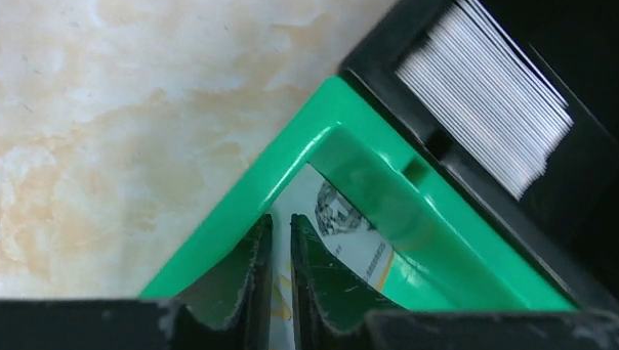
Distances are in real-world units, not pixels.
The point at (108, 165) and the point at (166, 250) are 4.2cm apart.
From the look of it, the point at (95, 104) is 17.1cm from the camera.
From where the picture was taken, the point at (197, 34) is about 18.1cm away.
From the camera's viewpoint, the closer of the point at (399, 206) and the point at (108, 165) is the point at (399, 206).
